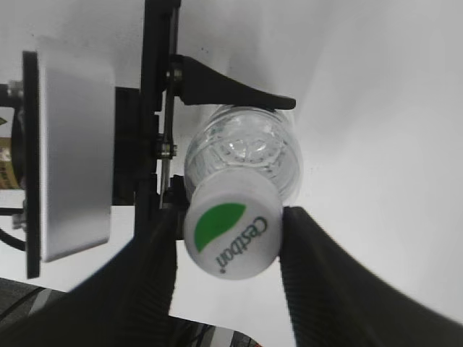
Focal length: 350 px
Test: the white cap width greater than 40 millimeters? no
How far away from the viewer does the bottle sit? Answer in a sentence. The camera is 106 millimeters from the bottle.
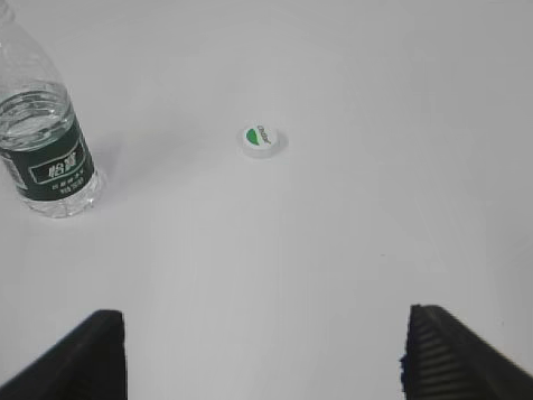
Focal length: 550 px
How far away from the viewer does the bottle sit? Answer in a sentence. The camera is 353 millimeters from the bottle.
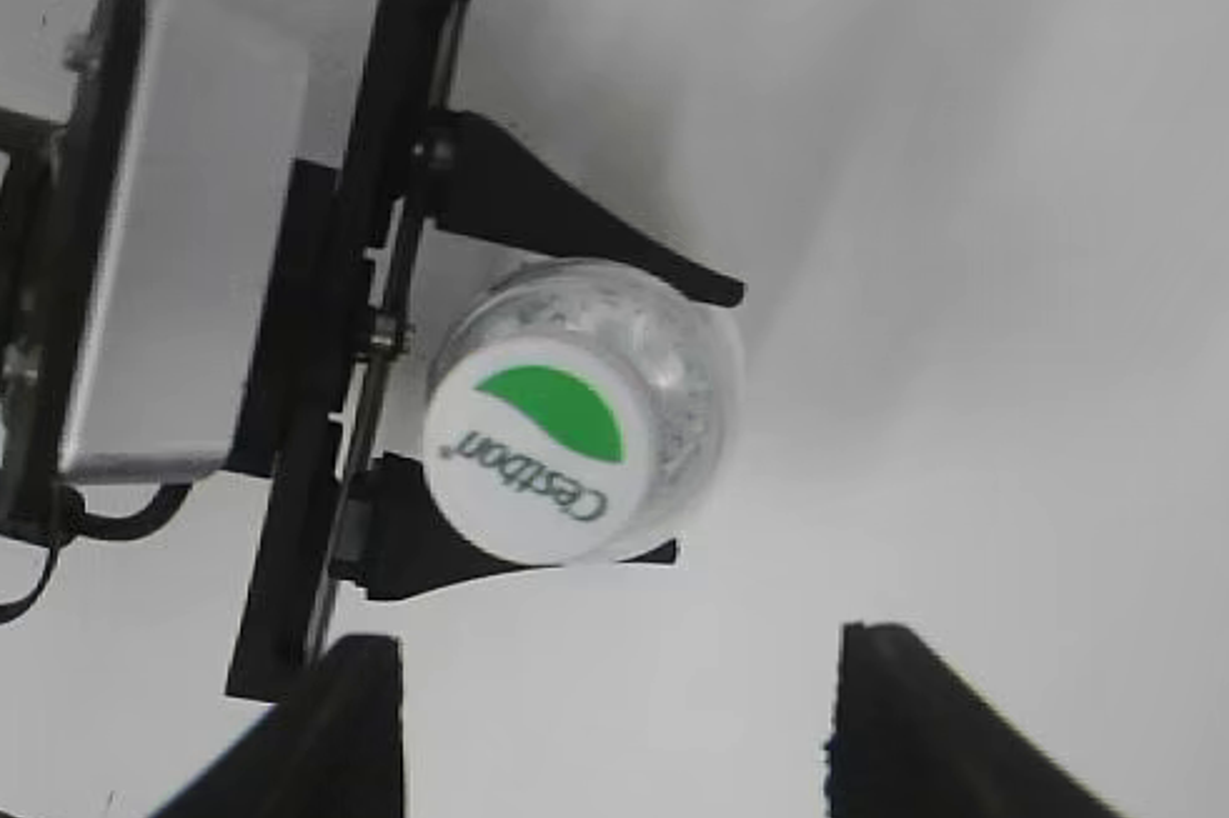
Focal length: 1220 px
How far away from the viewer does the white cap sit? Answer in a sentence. The camera is 162 millimeters from the white cap.
